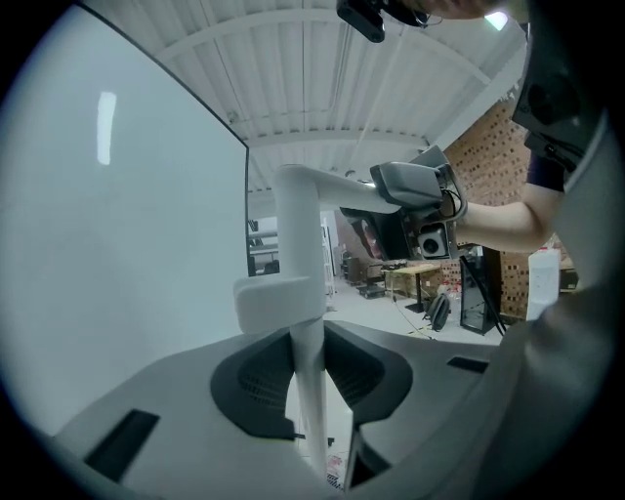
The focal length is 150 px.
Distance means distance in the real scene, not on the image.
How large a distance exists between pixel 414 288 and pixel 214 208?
370.2cm

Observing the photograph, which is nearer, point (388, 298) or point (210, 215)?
point (210, 215)

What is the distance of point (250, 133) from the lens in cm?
170.6

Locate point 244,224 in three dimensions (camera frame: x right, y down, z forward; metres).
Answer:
(-0.267, -0.088, 0.599)

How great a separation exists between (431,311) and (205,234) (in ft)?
8.409

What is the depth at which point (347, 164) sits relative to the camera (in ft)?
8.902

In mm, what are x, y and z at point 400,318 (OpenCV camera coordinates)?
(1509, 1199, 2004)

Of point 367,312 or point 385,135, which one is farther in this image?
point 367,312

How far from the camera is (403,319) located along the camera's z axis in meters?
1.947

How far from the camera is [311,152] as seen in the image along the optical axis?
231.8 cm

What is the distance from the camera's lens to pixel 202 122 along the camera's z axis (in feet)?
1.228

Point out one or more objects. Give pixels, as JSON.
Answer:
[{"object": "white pole", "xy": [298, 255]}]

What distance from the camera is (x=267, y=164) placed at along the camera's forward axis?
8.148 ft

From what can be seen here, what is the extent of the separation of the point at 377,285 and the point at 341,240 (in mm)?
2172

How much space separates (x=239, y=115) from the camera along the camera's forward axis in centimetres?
137.8

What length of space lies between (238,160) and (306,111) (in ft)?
5.252

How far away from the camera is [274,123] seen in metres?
1.618

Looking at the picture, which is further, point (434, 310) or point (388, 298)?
point (388, 298)
